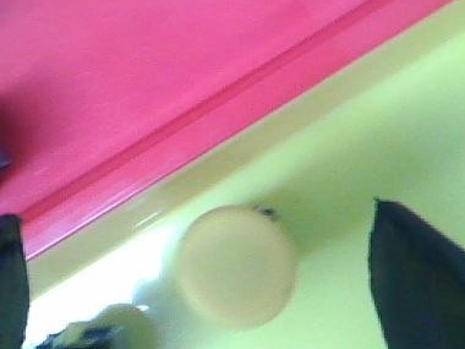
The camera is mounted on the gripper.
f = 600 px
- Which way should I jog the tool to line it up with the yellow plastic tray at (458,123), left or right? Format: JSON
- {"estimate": "right"}
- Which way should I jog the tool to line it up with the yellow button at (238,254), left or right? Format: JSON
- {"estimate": "right"}
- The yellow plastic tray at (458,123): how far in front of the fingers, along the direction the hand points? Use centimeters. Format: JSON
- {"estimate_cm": 14.3}
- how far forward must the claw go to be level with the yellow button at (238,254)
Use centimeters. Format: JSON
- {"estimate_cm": 6.0}
